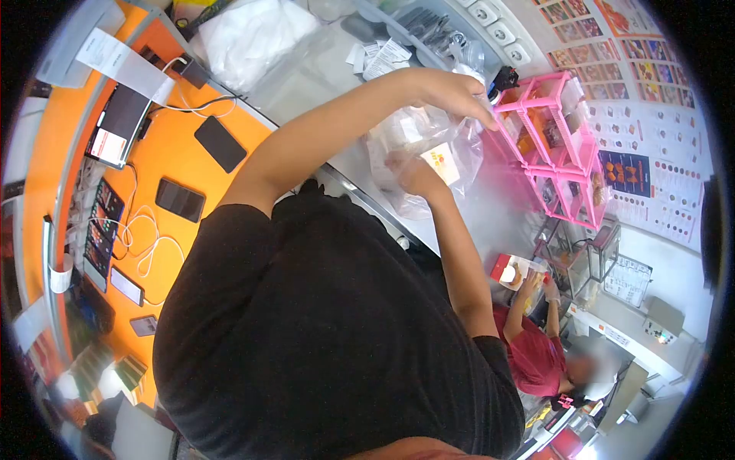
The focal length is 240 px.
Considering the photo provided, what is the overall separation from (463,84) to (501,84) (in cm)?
59.1

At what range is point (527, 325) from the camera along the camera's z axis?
73.4cm

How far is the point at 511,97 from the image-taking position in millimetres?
651

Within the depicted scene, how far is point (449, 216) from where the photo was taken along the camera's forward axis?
0.399 meters

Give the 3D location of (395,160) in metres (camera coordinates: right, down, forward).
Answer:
(0.070, -0.148, 0.453)

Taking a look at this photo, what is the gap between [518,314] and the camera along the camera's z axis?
0.816 meters

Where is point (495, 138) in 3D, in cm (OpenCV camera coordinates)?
(53.6, -37.9, 76.9)

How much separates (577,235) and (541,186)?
2.270 ft

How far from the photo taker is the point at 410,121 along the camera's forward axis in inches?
19.79

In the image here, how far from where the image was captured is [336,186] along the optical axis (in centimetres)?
154.0

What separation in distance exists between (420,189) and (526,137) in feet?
2.478

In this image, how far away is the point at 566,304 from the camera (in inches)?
49.76

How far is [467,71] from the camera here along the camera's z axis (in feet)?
1.676

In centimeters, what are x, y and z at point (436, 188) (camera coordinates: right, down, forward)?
(13.7, -8.1, 40.1)

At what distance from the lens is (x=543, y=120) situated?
1.961 feet

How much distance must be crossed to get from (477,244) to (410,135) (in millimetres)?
580
